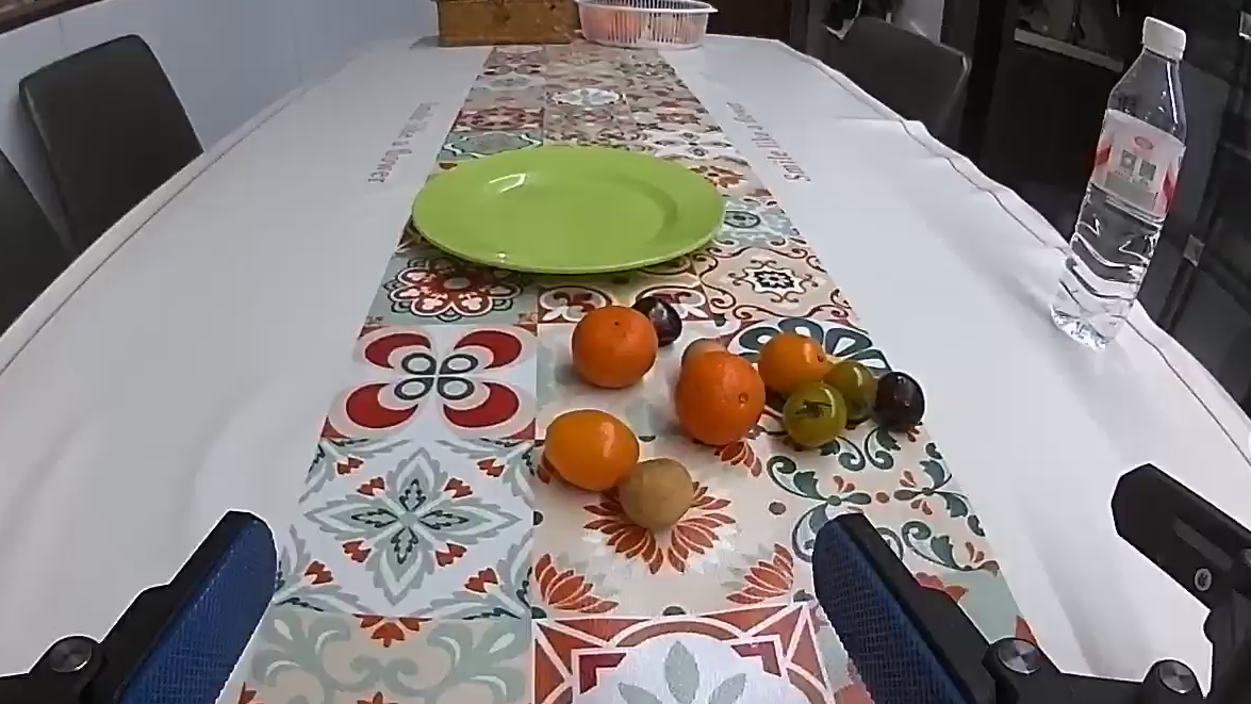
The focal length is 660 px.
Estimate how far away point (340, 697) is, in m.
0.185
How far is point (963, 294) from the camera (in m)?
0.388
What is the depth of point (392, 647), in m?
0.203
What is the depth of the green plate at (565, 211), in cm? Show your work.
Real size ~ 21.8 cm
Edge pixels: (413, 209), (722, 209)
Size in the image = 722 - 413 = 309 px
Distance = focal length * real size / size in the image = 660 * 21.8 / 309 = 46.6 cm
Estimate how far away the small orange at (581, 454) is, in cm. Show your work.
Real size ~ 3.2 cm
Edge pixels: (560, 476), (617, 419)
Size in the image = sqrt((617 - 560)**2 + (476 - 419)**2) = 81 px
Distance = focal length * real size / size in the image = 660 * 3.2 / 81 = 26.1 cm
